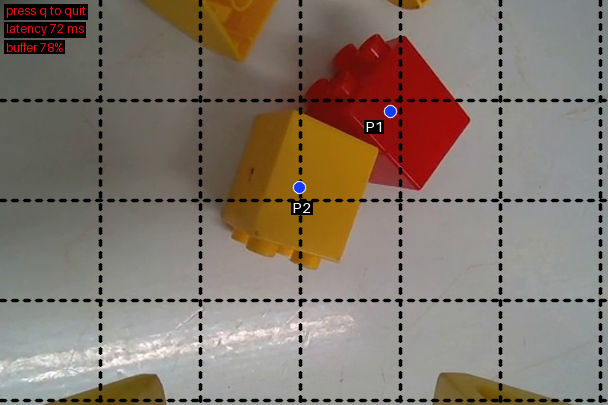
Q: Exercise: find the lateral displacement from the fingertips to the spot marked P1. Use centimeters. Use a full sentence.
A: In the left-right direction, the spot marked P1 is displaced from the claw by 2.9 cm right.
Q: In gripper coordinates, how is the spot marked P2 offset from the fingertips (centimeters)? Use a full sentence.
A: Your fingertips get to the spot marked P2 if you move the hand 0.0 cm right, 2.4 cm up and 5.6 cm forward.
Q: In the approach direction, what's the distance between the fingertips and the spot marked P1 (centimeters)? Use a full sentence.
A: Depth-wise, along the approach, the spot marked P1 lies in front of the fingers by 7.5 cm.
